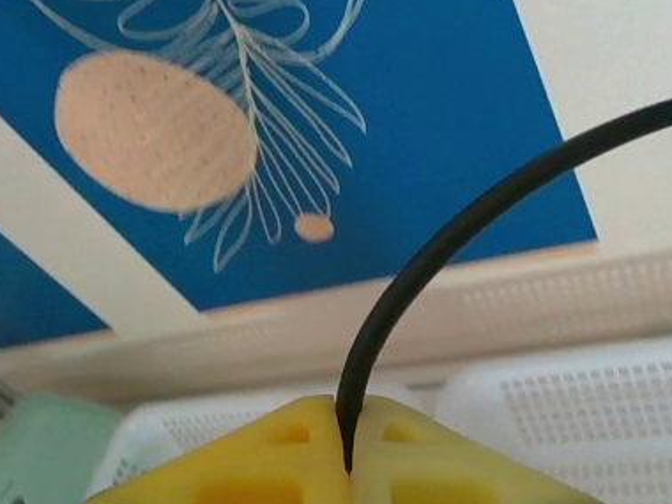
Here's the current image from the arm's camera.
Report the depth value at the surface at (103, 430). I need it in cm. -> 77.7
Hey, which is nearer the camera, the surface at (538, 34) or the surface at (462, 297)? -> surface at (538, 34)
Depth reading at the surface at (607, 48)? I need it in cm. -> 43.7
Which of the surface at (133, 36) and the surface at (527, 278) is at the greater distance from the camera? -> surface at (527, 278)
Can you tell how far the surface at (280, 4) is from the camera? I need it in cm. -> 44.7
